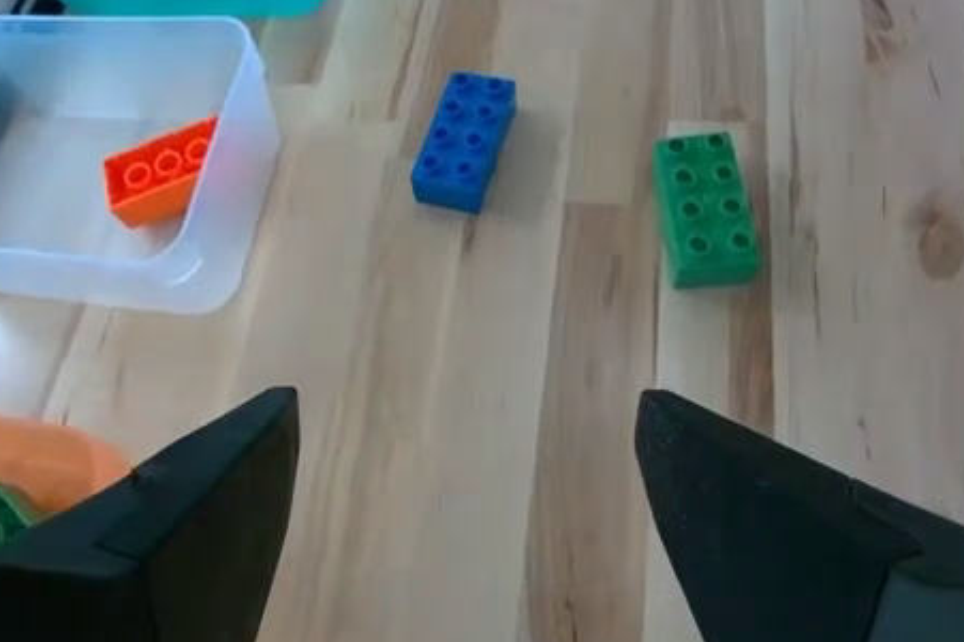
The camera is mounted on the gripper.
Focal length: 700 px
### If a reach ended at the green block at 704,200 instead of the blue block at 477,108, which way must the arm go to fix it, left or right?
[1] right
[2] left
2

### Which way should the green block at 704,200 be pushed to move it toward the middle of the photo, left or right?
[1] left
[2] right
1

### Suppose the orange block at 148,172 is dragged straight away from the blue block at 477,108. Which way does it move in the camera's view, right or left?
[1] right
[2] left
2

